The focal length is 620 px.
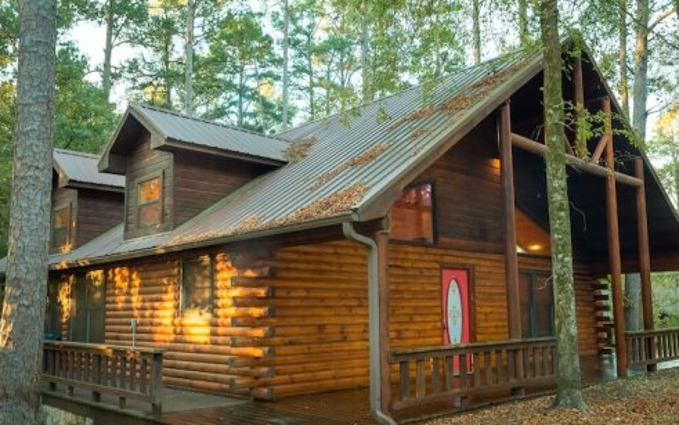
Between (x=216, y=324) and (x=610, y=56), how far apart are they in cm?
747

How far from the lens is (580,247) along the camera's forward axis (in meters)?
16.7

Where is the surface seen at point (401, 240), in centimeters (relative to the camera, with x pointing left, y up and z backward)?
(-115, -51, -1154)

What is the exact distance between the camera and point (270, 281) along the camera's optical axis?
958cm

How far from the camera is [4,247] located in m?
24.3

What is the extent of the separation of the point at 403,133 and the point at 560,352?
4.03m

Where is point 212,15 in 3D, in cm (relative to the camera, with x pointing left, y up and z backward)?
(526, 811, -2559)

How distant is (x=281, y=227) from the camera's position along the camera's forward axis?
803 centimetres

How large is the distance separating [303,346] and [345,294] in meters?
1.28

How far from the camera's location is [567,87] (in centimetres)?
1261

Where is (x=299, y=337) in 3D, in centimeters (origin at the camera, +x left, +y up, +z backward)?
(64, -199, -994)

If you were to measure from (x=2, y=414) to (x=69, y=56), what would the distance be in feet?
63.0

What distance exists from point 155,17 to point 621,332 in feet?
73.9

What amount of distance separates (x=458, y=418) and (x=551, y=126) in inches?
163

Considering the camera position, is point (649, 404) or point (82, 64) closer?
point (649, 404)

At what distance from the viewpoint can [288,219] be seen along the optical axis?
8.18 meters

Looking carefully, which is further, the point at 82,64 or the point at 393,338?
the point at 82,64

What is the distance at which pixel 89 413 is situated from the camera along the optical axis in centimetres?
892

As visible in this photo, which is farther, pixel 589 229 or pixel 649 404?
pixel 589 229

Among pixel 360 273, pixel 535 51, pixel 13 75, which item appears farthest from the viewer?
pixel 13 75

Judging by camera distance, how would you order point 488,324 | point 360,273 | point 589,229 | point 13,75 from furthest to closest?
point 13,75 > point 589,229 > point 488,324 > point 360,273

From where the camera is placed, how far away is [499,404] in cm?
911

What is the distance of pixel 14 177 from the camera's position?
7.62 meters
